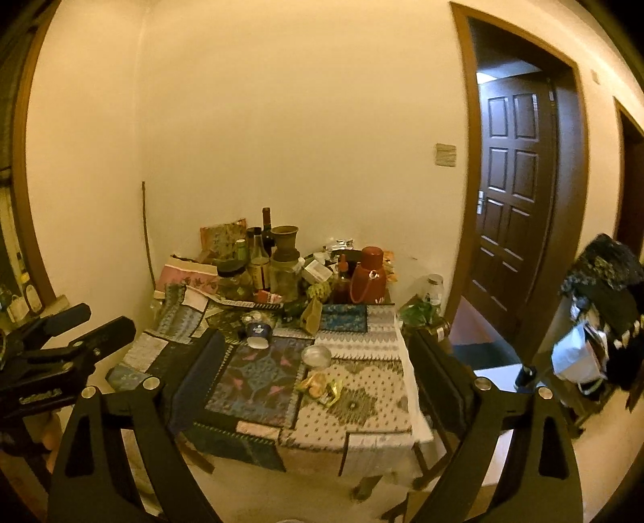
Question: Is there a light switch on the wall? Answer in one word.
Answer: Yes

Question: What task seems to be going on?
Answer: Possibly tidying a cluttered table

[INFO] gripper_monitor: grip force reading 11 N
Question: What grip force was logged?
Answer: 11 N

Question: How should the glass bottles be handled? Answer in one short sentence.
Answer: Grip each one gently and keep it upright so it doesn't break or knock over its neighbours.

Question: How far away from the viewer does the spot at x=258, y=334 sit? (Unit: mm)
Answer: 585 mm.

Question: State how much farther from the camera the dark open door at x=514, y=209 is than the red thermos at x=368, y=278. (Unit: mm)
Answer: 619 mm.

